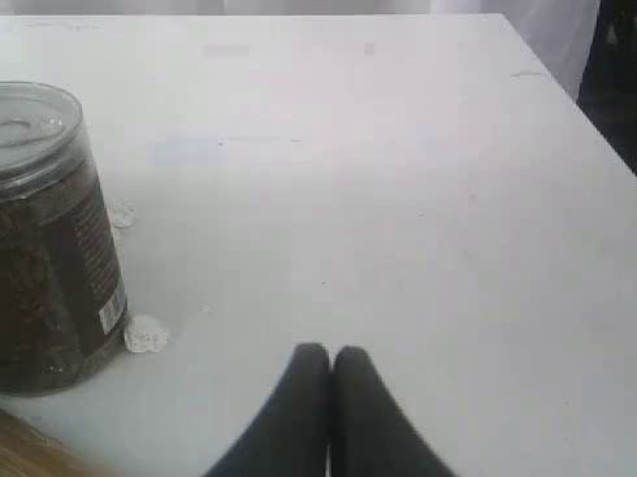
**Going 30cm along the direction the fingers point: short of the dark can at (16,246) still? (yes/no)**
no

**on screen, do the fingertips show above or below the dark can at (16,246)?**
The fingertips appear below the dark can at (16,246) in the photo.

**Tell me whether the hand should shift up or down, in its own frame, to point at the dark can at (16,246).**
It's down.

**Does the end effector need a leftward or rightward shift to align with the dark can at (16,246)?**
It's left for the dark can at (16,246).

